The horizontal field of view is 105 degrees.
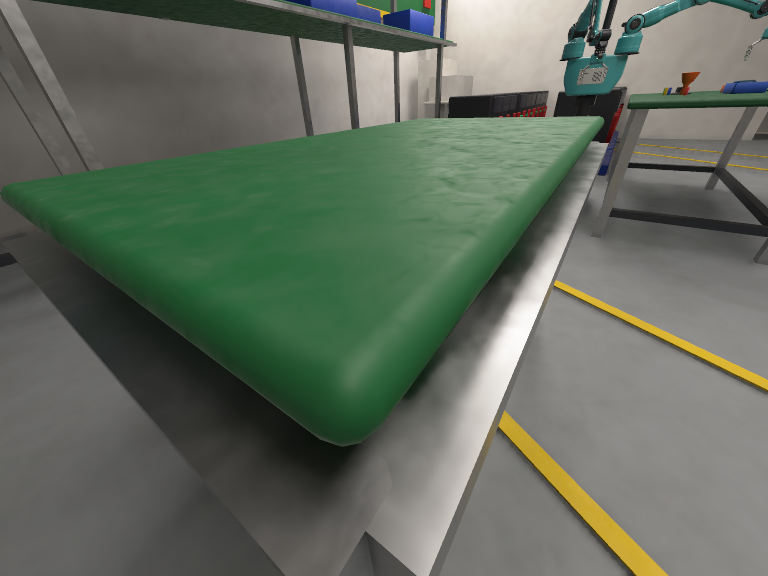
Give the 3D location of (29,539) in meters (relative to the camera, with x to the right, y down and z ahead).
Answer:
(-0.932, 0.661, 0.776)

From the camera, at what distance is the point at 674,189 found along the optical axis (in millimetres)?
3058

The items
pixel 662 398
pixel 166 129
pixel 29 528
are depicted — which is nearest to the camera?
pixel 29 528

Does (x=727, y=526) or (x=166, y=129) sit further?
(x=166, y=129)

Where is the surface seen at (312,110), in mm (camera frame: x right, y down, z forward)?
(-1243, -3085, 5128)

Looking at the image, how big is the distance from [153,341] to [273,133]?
5.30 meters

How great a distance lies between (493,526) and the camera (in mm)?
753

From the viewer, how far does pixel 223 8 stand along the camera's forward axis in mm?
2022

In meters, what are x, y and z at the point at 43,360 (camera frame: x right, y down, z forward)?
(-1.550, 0.330, 1.343)

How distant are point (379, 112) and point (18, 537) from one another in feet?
24.28

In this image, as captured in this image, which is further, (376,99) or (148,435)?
(376,99)

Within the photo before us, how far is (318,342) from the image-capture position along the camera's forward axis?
4.69 inches

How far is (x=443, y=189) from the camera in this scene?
30.3 cm

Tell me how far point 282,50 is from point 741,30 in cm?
738.5

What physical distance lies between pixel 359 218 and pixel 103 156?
439.4cm

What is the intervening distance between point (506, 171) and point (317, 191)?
22.8 centimetres

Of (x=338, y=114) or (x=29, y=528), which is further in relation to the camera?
(x=338, y=114)

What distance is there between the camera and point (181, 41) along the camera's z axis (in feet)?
11.25

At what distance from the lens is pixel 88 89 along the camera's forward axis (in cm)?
294.5

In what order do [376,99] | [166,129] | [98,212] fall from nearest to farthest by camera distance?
[98,212] < [166,129] < [376,99]

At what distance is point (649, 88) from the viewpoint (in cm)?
567.1

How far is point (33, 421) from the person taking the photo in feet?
3.53

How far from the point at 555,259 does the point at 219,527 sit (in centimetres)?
101.7
